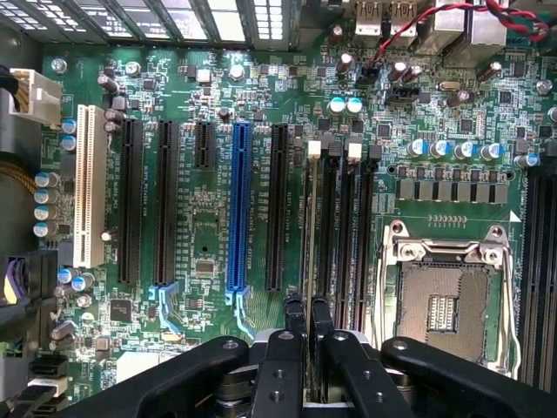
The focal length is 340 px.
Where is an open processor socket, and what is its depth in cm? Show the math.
Pixel: (448, 300)
Opposite edges: (374, 295), (512, 301)
Span in pixels = √((512 − 374)² + (301 − 295)²) = 138 px
Actual span ≈ 7.7 cm
Distance = focal length × actual span / span in pixels = 340 × 7.7 / 138 = 19.0 cm
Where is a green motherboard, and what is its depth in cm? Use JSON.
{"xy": [195, 236], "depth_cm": 19.5}
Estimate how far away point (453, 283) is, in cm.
19.2
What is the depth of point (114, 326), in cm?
19.7
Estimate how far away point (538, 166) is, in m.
0.184
